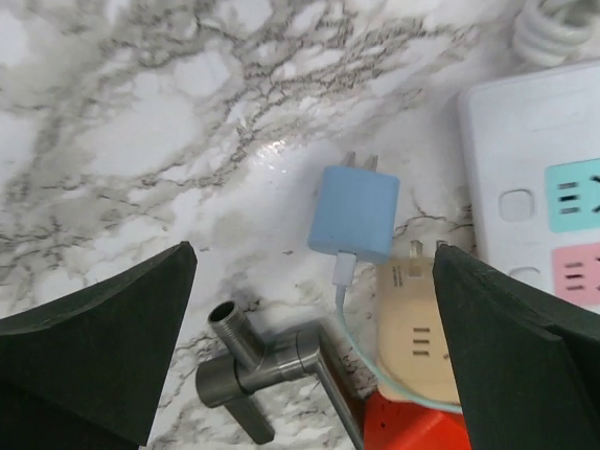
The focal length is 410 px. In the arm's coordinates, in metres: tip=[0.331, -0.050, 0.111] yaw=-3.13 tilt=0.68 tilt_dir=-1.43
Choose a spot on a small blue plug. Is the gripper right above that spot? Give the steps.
Small blue plug: at (354, 217)
Spot straight below the gripper: (332, 219)
Error right in the picture: about 0.011 m
Error up in the picture: about 0.000 m
Picture right, in the arm's axes = (cos(yaw), sin(yaw)) = (cos(-3.13), sin(-3.13)) = (-1.000, -0.012)
Picture up, in the arm's axes = (-sin(yaw), cos(yaw)) = (0.012, -1.000)
Move = error right * picture right + error up * picture up = 0.011 * (-1.000, -0.012) + 0.000 * (0.012, -1.000) = (-0.011, 0.000) m
New position = tip + move = (0.331, -0.050) + (-0.011, 0.000) = (0.320, -0.050) m
Distance to move = sqrt((-0.011)^2 + 0.000^2) = 0.011 m
Lined up (within 0.02 m)? 0.011 < 0.02, so yes
